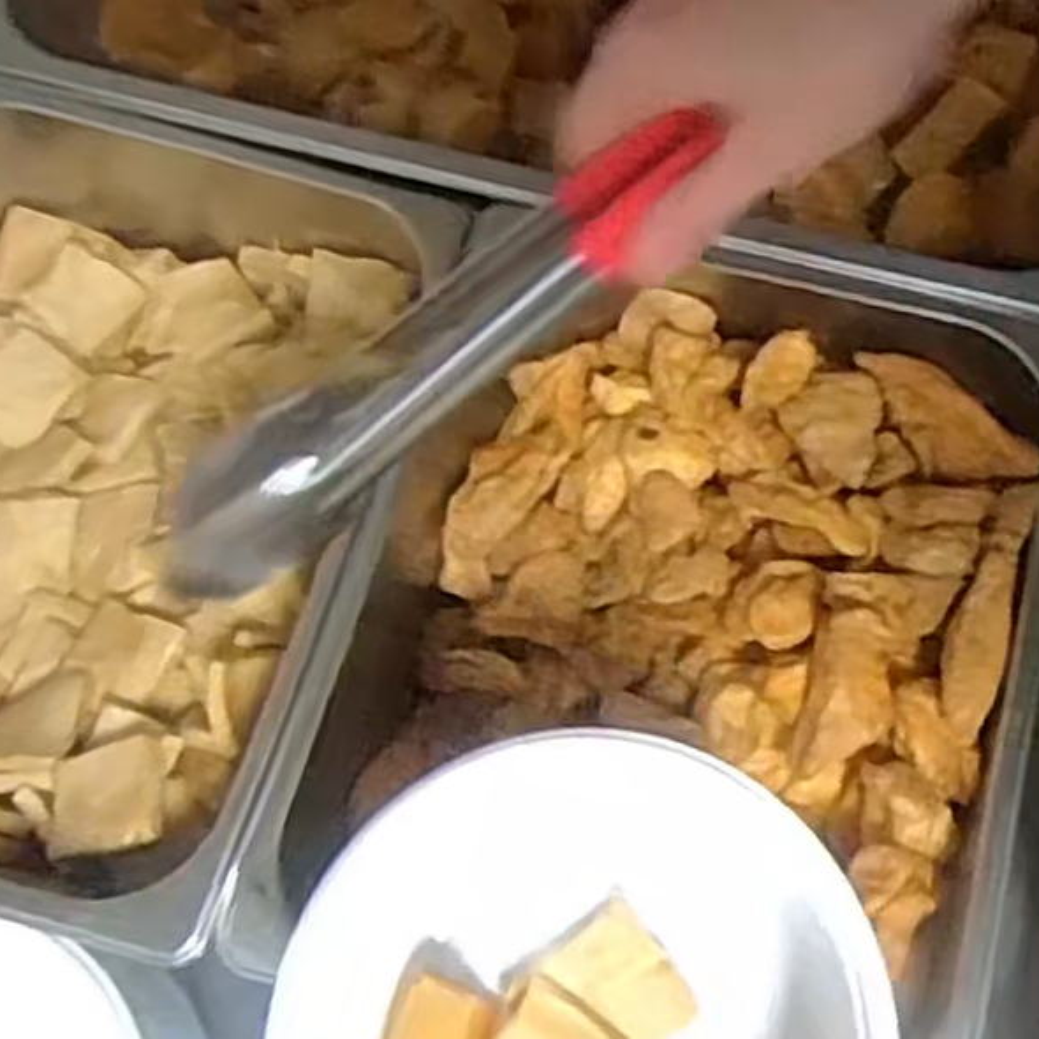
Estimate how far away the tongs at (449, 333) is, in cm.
42.3
